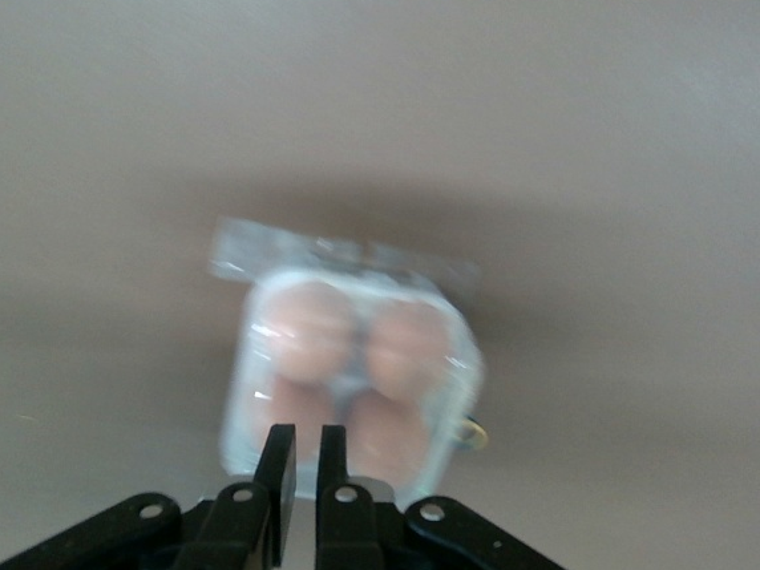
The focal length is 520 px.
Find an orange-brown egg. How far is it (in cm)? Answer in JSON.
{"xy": [306, 322], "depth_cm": 22.2}
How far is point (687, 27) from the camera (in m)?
0.23
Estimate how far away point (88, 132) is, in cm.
23.4
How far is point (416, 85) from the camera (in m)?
0.24
